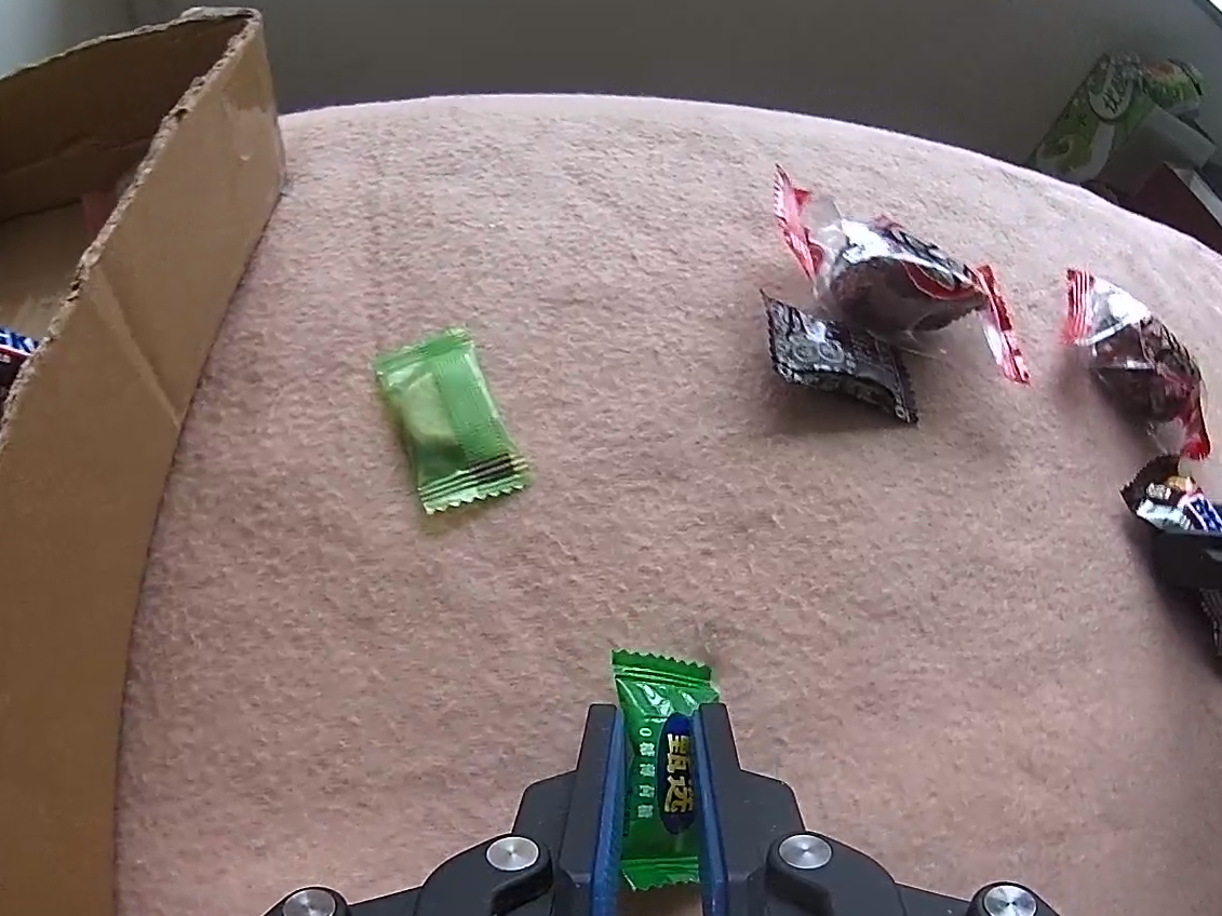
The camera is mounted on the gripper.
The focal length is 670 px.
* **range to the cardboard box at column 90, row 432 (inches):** 3.3
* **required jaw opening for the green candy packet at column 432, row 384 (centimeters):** 2.2
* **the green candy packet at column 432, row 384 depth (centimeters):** 14.2
